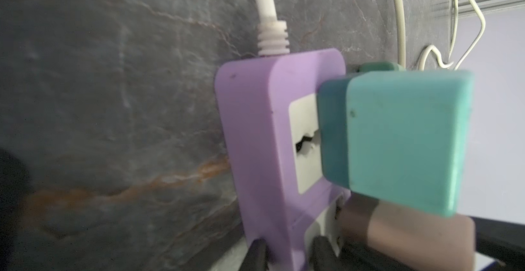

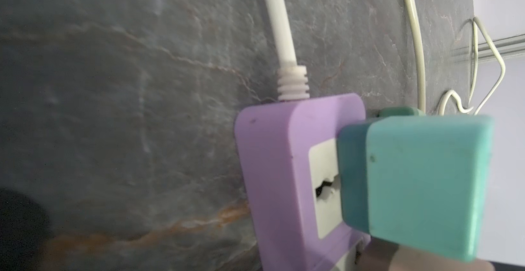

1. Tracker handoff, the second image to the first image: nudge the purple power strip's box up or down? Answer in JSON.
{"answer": "up"}
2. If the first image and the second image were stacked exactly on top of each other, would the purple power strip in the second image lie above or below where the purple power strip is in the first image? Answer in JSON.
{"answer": "below"}
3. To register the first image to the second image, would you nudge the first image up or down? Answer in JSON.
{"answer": "down"}
